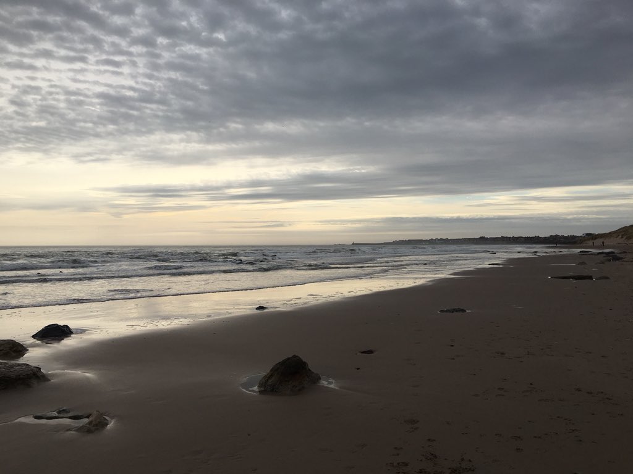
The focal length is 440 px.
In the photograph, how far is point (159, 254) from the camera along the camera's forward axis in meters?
57.3

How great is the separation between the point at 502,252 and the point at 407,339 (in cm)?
5942

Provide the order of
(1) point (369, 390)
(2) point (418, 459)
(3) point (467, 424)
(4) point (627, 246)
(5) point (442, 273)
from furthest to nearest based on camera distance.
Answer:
(4) point (627, 246), (5) point (442, 273), (1) point (369, 390), (3) point (467, 424), (2) point (418, 459)

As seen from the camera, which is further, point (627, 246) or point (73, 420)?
point (627, 246)

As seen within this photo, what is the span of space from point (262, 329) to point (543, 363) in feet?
17.7

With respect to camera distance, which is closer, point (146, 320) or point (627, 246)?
point (146, 320)

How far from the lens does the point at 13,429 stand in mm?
4371

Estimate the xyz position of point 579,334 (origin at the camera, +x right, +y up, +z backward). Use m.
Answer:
(4.79, -1.77, -8.06)

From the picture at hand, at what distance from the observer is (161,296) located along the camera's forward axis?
1566 centimetres

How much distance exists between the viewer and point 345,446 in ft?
13.0

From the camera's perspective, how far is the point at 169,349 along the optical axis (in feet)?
25.3

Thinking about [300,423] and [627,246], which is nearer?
[300,423]

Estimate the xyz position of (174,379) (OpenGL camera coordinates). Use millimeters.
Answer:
(-1935, -1944, -6008)

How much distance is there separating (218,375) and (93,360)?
7.63 feet

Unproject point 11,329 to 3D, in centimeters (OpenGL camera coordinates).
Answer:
(-660, -201, -957)

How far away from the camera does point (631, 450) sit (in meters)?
3.72

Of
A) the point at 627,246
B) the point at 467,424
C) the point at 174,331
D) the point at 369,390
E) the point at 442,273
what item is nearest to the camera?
the point at 467,424

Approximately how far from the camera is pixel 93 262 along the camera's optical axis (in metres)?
37.1

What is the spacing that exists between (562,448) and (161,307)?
1133 centimetres

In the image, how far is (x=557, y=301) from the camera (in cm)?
1217

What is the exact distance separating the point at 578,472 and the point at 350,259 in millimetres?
43441

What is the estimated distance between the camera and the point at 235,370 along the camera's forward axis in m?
6.48

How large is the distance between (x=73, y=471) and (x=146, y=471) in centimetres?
60
